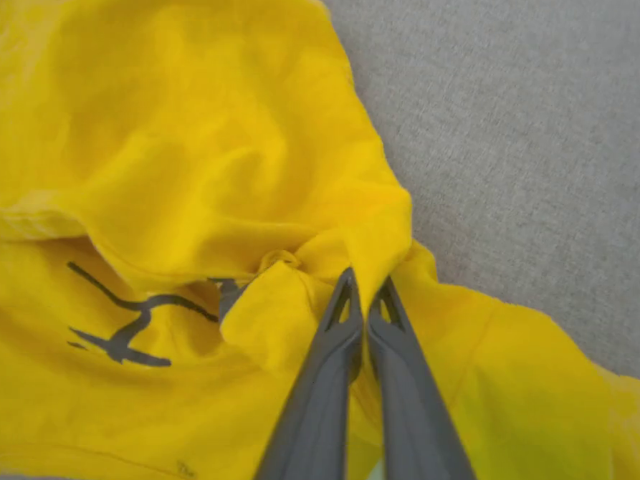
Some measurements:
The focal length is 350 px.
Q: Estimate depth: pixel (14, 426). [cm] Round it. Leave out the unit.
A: 13
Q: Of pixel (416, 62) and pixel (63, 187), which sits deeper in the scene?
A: pixel (416, 62)
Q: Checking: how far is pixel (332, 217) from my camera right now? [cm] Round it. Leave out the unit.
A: 13
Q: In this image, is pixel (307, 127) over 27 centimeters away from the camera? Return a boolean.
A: False
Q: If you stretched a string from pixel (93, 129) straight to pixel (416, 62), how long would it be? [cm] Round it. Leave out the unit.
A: 14
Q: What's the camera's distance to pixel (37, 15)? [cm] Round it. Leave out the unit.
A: 13
